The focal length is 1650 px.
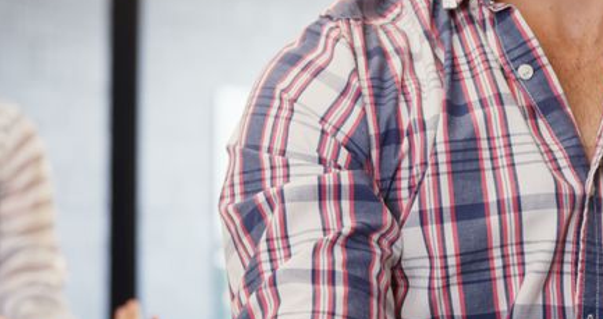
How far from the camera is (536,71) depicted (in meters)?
1.36

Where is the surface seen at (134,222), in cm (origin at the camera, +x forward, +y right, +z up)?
(509, -52, -19)

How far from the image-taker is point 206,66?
207 inches

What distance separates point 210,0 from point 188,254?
840 millimetres

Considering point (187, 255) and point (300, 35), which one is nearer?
point (300, 35)

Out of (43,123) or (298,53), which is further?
(43,123)

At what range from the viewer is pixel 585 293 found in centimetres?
131

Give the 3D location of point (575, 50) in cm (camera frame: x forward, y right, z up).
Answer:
(142, 23, 9)

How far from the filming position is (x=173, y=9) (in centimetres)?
528

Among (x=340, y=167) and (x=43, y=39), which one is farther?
(x=43, y=39)

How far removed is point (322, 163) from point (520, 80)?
7.4 inches

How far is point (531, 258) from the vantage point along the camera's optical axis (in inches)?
51.4

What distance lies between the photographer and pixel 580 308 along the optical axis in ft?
4.28

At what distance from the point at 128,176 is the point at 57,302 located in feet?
8.44

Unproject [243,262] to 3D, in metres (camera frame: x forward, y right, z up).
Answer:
(1.31, -0.05, -0.08)

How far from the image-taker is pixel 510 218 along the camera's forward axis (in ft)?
4.32

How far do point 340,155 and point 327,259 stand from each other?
0.10 metres

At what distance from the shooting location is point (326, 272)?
4.03 feet

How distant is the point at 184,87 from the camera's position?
17.2 feet

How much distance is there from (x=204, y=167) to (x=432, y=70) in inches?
153

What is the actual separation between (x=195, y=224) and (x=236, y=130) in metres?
3.82
